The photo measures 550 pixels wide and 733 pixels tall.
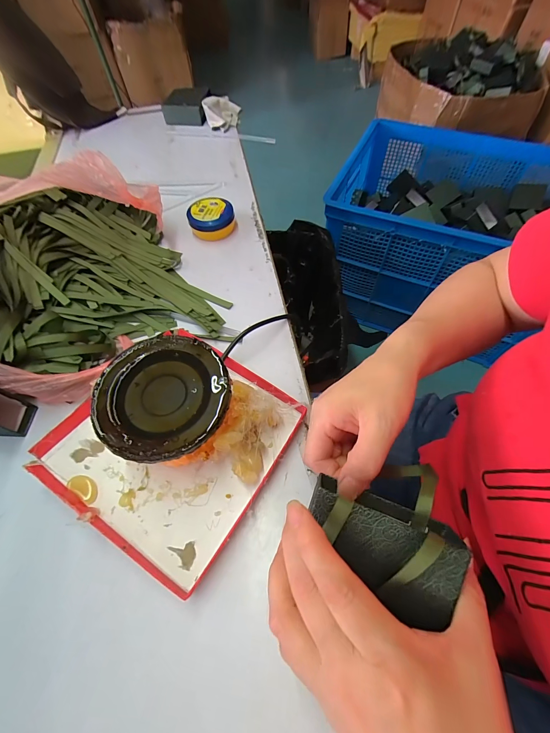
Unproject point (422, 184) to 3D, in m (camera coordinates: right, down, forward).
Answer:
(0.604, -0.741, 1.216)

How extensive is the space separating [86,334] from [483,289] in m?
0.46

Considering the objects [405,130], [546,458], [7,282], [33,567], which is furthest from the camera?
[405,130]

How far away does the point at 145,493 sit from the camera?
0.29 m

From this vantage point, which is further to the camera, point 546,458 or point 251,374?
point 251,374

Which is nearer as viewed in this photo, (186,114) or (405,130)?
(186,114)

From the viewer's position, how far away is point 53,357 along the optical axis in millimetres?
342

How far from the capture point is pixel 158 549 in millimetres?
263

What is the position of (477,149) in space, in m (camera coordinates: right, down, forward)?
(0.737, -0.792, 1.086)

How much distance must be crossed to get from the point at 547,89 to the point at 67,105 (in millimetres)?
1800

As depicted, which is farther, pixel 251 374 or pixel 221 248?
pixel 221 248

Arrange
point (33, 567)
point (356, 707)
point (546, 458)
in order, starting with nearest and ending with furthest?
point (356, 707), point (546, 458), point (33, 567)

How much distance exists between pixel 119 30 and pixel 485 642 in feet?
9.25

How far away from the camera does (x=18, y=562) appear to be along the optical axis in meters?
0.28

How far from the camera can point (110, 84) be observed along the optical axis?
1.96m

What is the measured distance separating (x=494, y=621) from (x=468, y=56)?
2085mm

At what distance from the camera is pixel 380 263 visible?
1.00 meters

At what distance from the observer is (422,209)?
1076mm

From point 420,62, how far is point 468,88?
0.892 ft

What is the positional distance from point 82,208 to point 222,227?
22.0 centimetres

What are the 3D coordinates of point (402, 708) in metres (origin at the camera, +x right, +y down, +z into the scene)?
(0.057, 0.152, 0.133)

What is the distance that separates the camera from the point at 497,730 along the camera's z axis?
0.14m

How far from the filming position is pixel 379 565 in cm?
17.6
